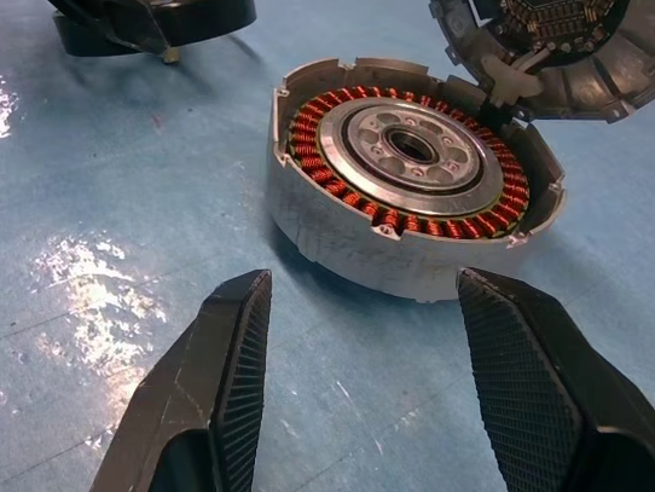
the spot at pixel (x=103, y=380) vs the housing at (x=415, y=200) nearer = the spot at pixel (x=103, y=380)
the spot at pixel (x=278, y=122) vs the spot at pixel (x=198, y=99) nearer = the spot at pixel (x=278, y=122)
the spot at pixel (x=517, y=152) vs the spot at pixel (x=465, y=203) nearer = the spot at pixel (x=465, y=203)
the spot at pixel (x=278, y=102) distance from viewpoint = 153 millimeters
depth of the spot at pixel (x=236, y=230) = 162 millimeters
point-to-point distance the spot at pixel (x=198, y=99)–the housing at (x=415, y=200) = 117 millimeters
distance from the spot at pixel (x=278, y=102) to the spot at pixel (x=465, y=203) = 67 millimeters
